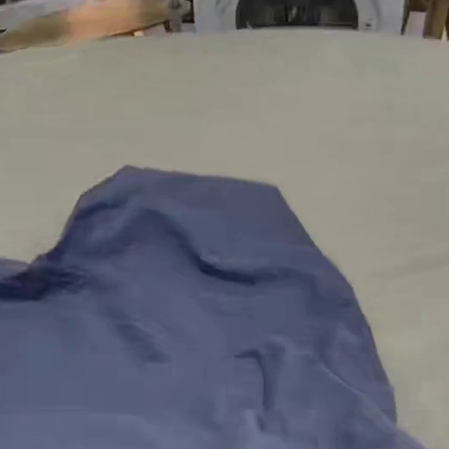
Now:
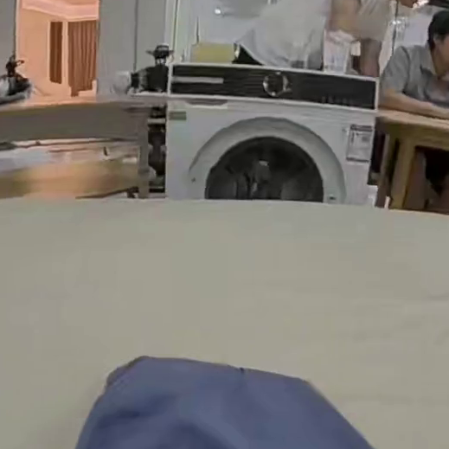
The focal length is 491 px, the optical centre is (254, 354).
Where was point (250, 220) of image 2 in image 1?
[266, 47]
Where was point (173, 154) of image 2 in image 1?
out of view
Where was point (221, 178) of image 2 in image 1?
[254, 6]
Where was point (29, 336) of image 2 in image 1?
[43, 169]
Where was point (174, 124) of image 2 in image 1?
out of view
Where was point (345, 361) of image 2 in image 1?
[321, 175]
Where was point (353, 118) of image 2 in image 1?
out of view
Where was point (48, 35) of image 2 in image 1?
out of view
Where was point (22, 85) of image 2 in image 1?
out of view
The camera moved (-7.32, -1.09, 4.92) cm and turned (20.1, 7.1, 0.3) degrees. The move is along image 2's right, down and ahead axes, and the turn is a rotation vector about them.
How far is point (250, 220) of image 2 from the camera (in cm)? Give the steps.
In image 1: (266, 47)
Lens distortion: too large to triangulate
Depth ≈ 78.9 cm
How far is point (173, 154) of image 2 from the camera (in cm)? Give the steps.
In image 1: out of view, so can't triangulate
Depth ≈ 129.7 cm
